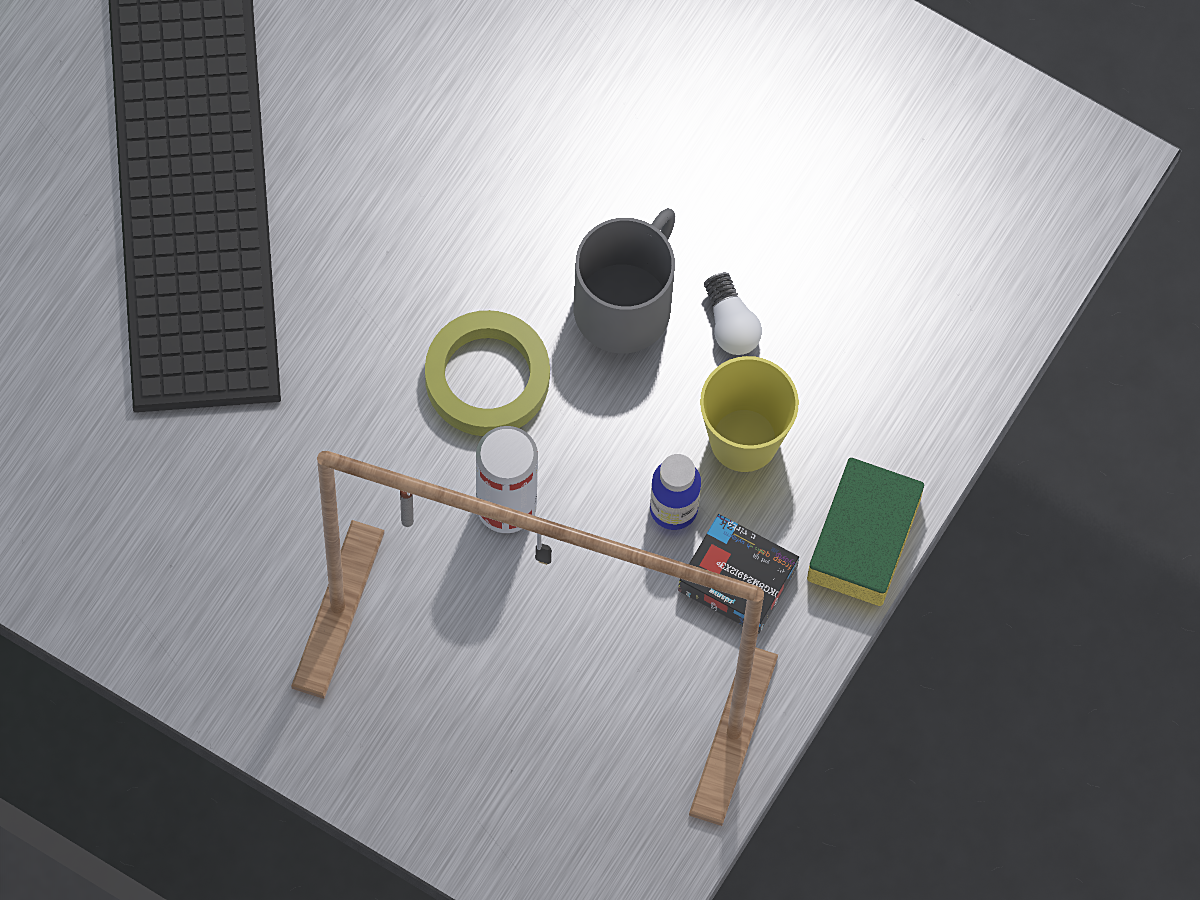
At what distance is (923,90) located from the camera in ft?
14.927

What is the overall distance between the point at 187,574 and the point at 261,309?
0.251m

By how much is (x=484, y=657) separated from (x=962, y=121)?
2.186ft

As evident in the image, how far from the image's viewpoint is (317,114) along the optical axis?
4.529 metres

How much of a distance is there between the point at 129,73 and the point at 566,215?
16.30 inches

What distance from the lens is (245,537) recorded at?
4388mm

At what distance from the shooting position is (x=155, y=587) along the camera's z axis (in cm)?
437.0

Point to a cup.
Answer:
(748, 411)

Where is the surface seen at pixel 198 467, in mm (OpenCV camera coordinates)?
(-352, 15, 4409)

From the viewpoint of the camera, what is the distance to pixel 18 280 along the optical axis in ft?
14.654

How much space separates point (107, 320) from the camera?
14.617ft

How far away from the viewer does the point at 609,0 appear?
4.574 m

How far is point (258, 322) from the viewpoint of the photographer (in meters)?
4.439

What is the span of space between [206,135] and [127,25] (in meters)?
0.131

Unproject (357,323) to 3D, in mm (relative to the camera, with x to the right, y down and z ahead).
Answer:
(-215, -112, 4459)

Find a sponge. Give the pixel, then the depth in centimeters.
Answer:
(865, 531), 435.8 centimeters
